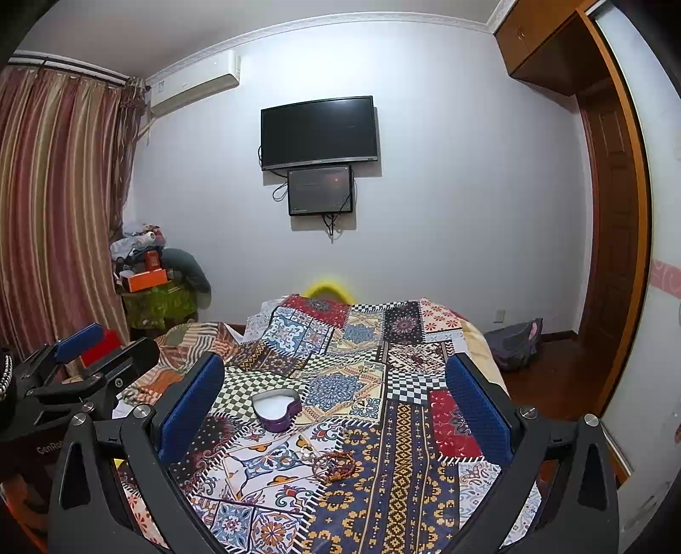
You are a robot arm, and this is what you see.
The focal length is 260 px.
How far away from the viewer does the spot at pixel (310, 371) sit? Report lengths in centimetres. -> Depth: 67.8 centimetres.
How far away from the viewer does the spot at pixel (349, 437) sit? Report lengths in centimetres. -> Depth: 36.6 centimetres.
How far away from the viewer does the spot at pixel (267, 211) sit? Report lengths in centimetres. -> Depth: 166.5 centimetres.
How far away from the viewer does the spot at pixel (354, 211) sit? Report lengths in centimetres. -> Depth: 158.1 centimetres.
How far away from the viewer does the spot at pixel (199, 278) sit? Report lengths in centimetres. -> Depth: 174.0 centimetres.
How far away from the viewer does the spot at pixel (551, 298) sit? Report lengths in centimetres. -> Depth: 148.3 centimetres.
